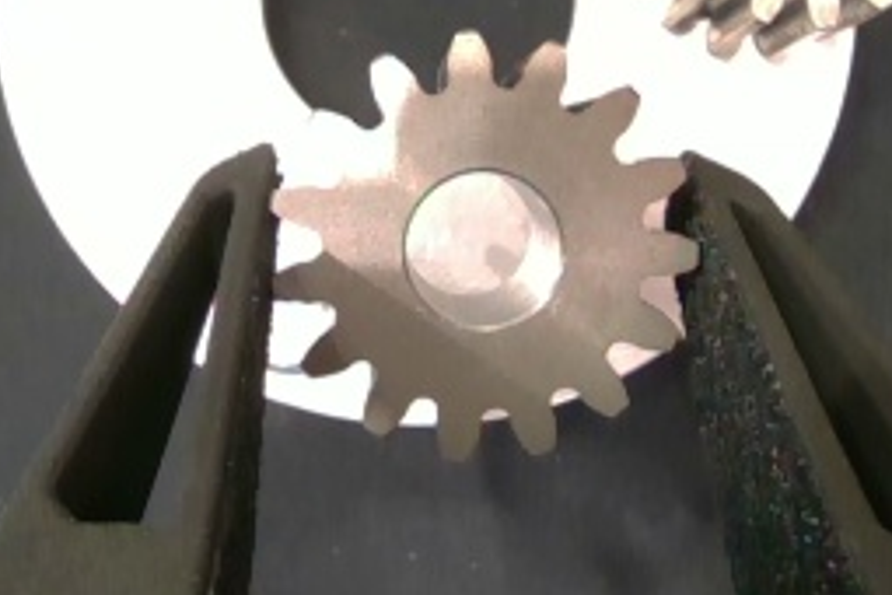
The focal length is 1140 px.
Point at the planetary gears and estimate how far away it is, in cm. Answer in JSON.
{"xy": [477, 267], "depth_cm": 11.4}
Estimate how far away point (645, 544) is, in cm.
19.0
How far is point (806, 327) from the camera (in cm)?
10.2
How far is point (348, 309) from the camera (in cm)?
10.8
